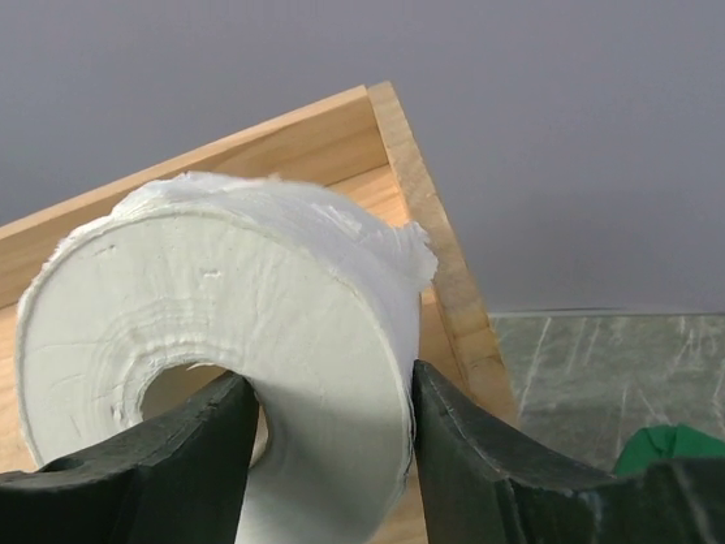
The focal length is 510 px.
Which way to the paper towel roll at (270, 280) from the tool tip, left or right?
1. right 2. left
2

